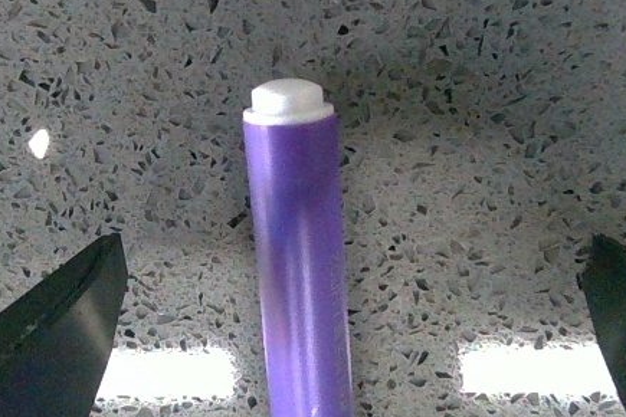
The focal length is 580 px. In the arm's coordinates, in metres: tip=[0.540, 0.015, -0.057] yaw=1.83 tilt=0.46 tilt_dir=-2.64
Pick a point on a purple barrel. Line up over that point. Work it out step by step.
Purple barrel: at (300, 288)
Going straight down, the gripper lands at: (346, 258)
Offset right in the image ~ -0.008 m
Offset up in the image ~ -0.004 m
Image right, in the arm's axes = (cos(yaw), sin(yaw)) = (cos(1.83), sin(1.83)) = (-0.256, 0.967)
Image up, in the arm's axes = (-sin(yaw), cos(yaw)) = (-0.967, -0.256)
Move = offset right * image right + offset up * image up = -0.008 * (-0.256, 0.967) + (-0.004) * (-0.967, -0.256) = (0.006, -0.007) m
Goal = tip + move = (0.540, 0.015) + (0.006, -0.007) = (0.546, 0.008) m
Distance to move = sqrt(0.006**2 + (-0.007)**2) = 0.009 m
Lined up already (within 0.02 m)? 0.009 < 0.02, so yes
